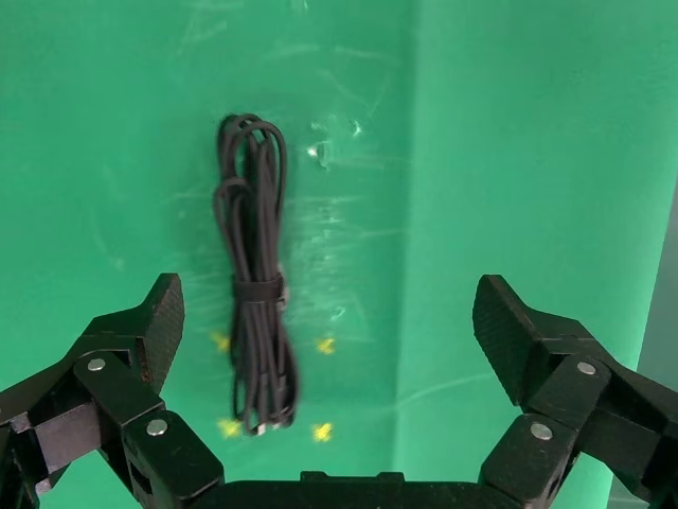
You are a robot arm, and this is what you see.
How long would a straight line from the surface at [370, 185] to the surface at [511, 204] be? In the real scene, the surface at [370, 185] and the surface at [511, 204] are separated by 9 cm, point to point.
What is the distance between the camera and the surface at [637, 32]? From where the picture was taken, the surface at [637, 32] is about 27 cm away.
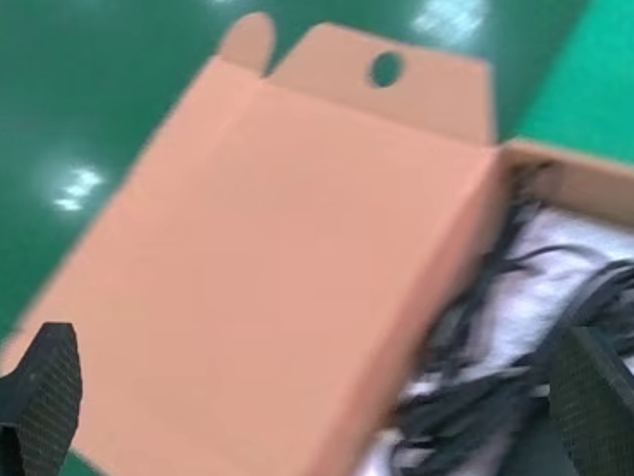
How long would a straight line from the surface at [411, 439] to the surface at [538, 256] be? In the real scene, the surface at [411, 439] and the surface at [538, 256] are separated by 12 cm, point to point.
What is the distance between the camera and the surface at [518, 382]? From where the picture was taken, the surface at [518, 382] is about 38 cm away.
